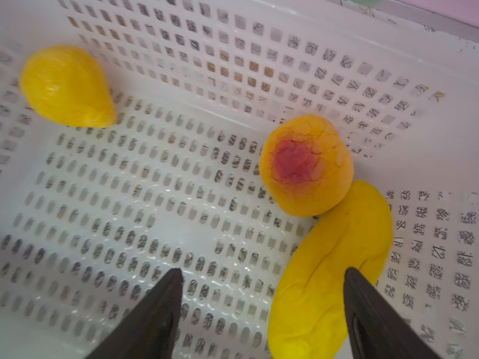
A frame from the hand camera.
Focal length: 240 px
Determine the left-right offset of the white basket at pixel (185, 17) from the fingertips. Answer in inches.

Probably 1.8 inches to the left.

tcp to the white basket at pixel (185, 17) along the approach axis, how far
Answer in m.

Approximately 0.098 metres.

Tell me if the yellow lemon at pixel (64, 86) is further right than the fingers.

No.

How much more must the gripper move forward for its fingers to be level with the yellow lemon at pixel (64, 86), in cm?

About 9.7 centimetres, forward only.

